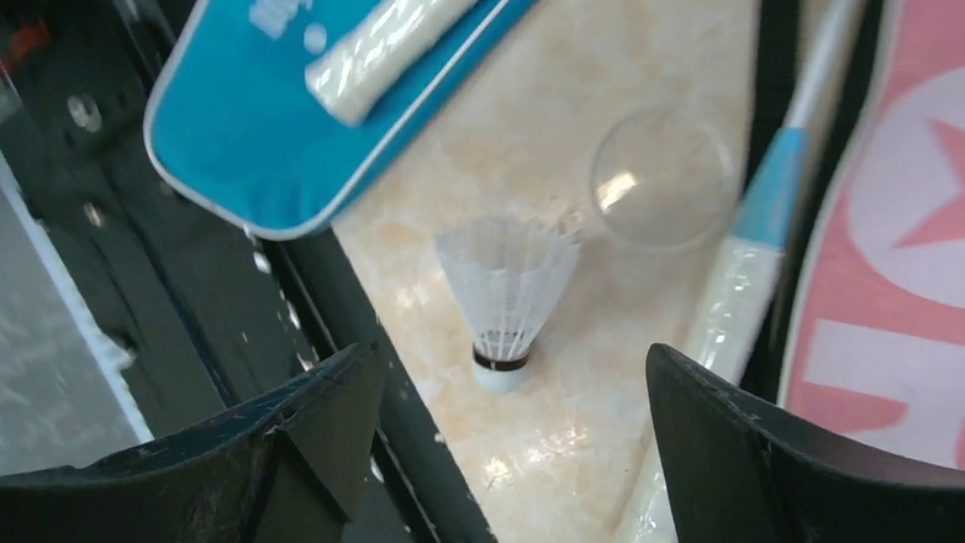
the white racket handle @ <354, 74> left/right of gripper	left
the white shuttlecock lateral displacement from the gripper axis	0.4 cm left
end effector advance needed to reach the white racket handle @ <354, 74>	13.9 cm
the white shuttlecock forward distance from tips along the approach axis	9.1 cm
